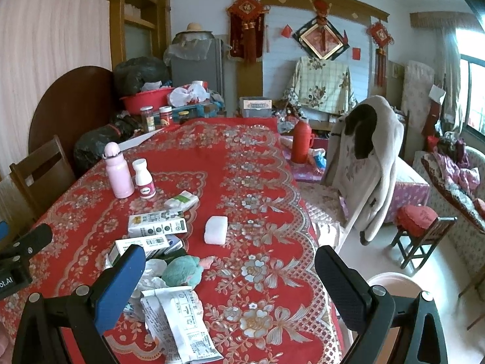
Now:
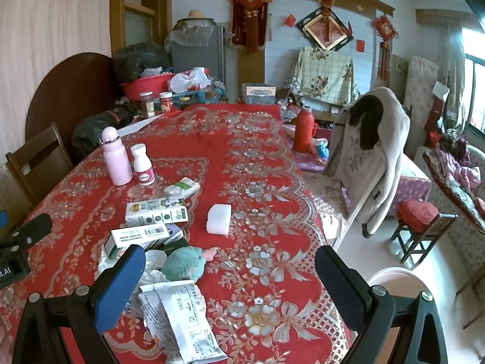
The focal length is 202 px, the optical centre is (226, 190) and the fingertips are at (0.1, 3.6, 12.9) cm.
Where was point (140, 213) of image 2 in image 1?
[142, 225]
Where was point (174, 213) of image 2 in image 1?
[173, 225]
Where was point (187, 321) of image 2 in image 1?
[185, 324]
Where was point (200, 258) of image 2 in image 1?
[197, 266]
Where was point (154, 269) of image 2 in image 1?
[155, 276]
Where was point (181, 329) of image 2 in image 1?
[179, 330]
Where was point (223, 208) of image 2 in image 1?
[220, 220]
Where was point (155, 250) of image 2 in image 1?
[156, 259]
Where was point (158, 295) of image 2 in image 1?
[158, 299]
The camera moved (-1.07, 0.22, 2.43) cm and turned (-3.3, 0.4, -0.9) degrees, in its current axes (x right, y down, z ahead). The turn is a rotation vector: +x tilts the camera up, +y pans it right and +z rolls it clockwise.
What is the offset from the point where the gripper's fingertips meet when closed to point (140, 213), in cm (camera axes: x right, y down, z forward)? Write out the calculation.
Same point in image 1: (142, 225)
Lens distortion: small
Without the rotation = (142, 225) rotated by (3.3, -0.4, 0.9) degrees = (141, 212)
Disparity in x = 141 - 140 = 1 px, too small to triangulate
Depth by eye: about 34.3 cm
Right of the camera: about -15.7 cm
Down from the camera: about 4.3 cm
Offset = (right, down, depth) - fingertips = (-15.7, 4.3, 34.3) - (0.1, 3.6, 12.9) = (-15.8, 0.7, 21.4) cm
Between the fingers? no
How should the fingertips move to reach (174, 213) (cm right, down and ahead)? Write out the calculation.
Same point in image 1: (173, 225)
Lens distortion: small
Without the rotation = (173, 225) rotated by (3.3, -0.4, 0.9) degrees = (171, 212)
Disparity in x = 171 - 174 = -3 px, too small to triangulate
Depth by eye: about 36.3 cm
Right of the camera: about -9.7 cm
Down from the camera: about 4.4 cm
Offset = (right, down, depth) - fingertips = (-9.7, 4.4, 36.3) - (0.1, 3.6, 12.9) = (-9.8, 0.8, 23.4) cm
Between the fingers? no
